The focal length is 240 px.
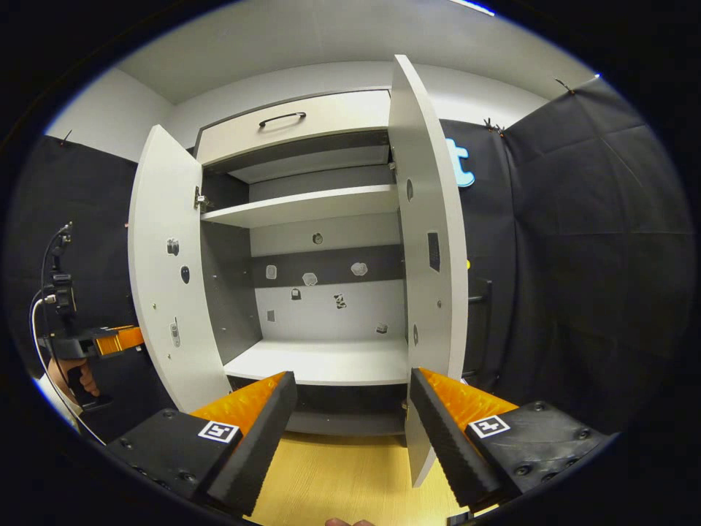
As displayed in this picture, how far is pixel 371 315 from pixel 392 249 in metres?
0.12

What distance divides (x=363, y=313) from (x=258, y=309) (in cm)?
18.2

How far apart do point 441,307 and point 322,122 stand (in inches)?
9.36

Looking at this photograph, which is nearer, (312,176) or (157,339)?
(157,339)

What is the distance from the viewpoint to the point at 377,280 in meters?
0.37

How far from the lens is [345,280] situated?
37.2 cm

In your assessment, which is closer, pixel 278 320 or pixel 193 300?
pixel 193 300

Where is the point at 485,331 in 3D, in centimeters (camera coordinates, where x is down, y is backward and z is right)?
(17.7, -45.6, 31.4)

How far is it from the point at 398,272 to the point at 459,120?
1.645 feet

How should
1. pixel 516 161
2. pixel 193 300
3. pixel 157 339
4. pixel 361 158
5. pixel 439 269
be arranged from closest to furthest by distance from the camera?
pixel 439 269
pixel 157 339
pixel 193 300
pixel 361 158
pixel 516 161

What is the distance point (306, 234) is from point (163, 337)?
0.886ft

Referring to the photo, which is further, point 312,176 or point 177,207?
point 312,176

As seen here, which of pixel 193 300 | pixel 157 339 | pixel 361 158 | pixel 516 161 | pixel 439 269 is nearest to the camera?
pixel 439 269

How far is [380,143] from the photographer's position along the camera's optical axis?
9.89 inches

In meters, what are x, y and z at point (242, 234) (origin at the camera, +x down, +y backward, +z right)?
(-0.054, -0.349, -0.175)

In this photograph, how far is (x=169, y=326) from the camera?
176 millimetres

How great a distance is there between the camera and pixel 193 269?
0.23 metres

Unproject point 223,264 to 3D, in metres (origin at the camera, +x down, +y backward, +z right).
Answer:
(0.001, -0.297, -0.179)

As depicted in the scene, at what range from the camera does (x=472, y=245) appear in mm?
452

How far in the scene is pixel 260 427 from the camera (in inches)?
2.63

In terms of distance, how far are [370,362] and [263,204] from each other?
0.841 ft

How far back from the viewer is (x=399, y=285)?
36.3 cm

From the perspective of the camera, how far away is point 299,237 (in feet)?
1.22
